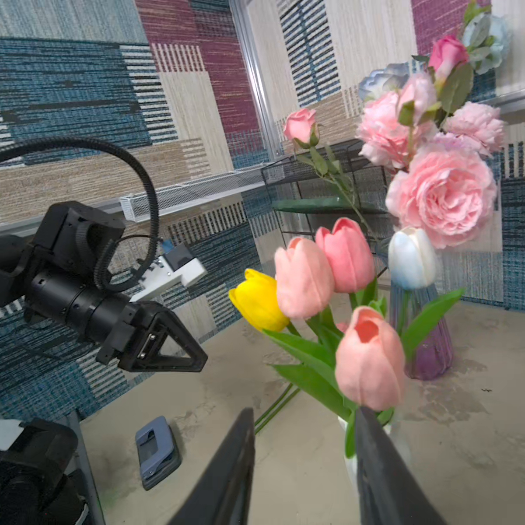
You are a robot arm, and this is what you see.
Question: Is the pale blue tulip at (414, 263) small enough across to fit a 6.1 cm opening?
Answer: Yes

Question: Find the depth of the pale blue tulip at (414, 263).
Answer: Around 20.7 cm

